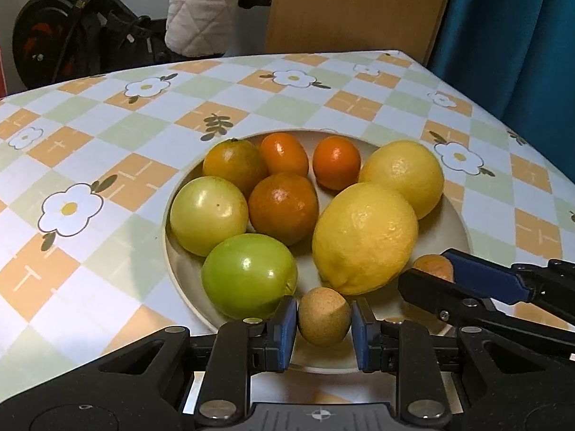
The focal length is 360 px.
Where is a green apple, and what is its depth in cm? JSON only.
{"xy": [247, 273], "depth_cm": 16.3}
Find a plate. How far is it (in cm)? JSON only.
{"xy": [453, 224], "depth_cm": 24.0}
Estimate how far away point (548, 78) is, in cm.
43.6
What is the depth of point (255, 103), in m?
0.360
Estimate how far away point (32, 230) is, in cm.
19.6
